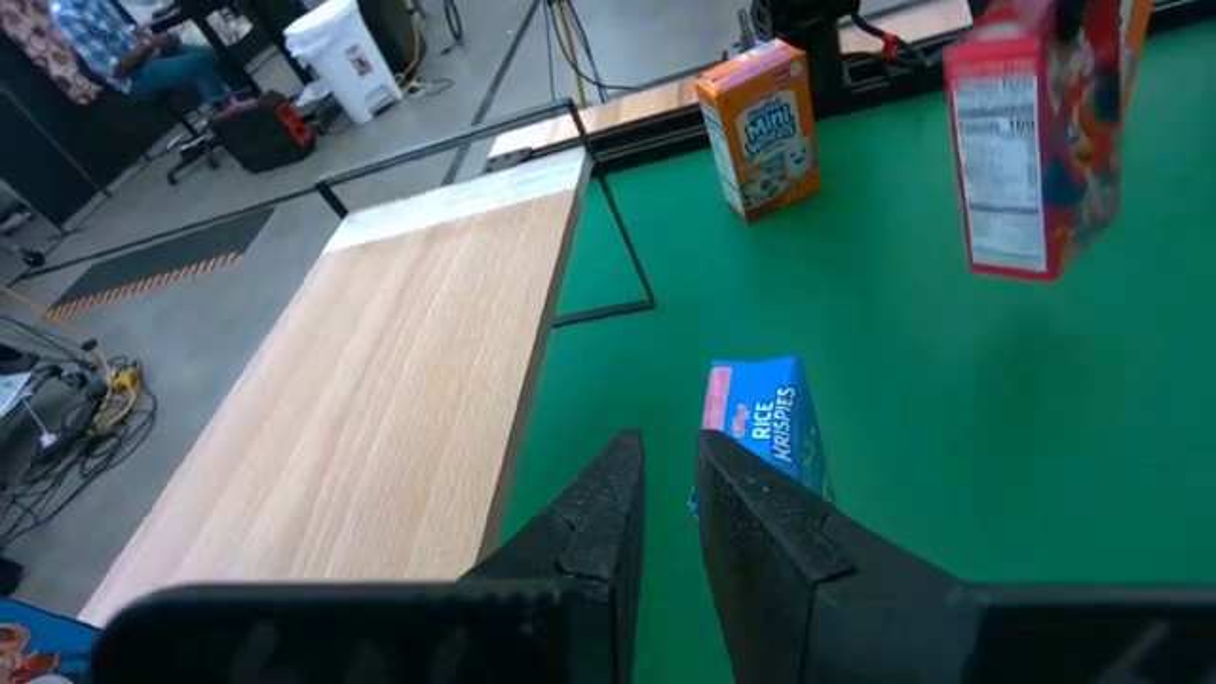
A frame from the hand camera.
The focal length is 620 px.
<question>In standard image coordinates, is the x value of the red cereal box located at x=1032, y=82 greater than half the image width?</question>
<answer>yes</answer>
<question>If the robot turned its wrist camera as little as possible so that the red cereal box located at x=1032, y=82 ended up dead centre, would it turn right or left?</question>
<answer>right</answer>
